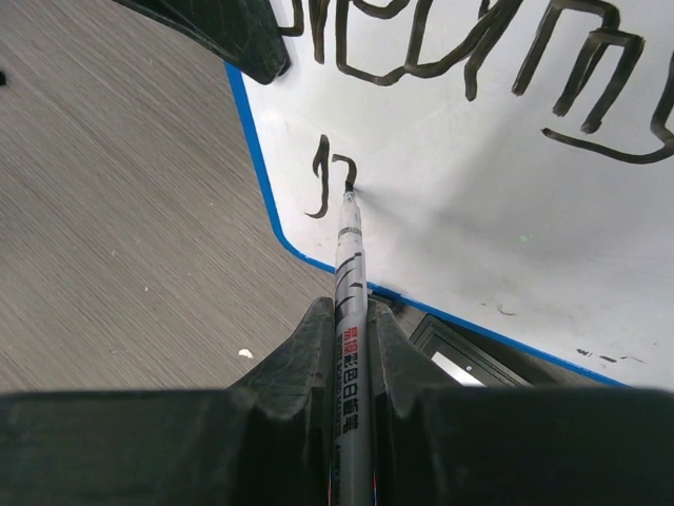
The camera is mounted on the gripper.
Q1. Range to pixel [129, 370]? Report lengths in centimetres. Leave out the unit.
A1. 32.9

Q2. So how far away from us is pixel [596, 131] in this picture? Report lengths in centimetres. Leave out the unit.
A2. 11.2

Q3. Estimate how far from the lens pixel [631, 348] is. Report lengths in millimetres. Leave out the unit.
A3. 177

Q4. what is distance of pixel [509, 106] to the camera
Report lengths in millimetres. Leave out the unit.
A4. 117

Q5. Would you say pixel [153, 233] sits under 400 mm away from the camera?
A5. yes

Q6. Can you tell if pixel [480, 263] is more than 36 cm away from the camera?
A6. no

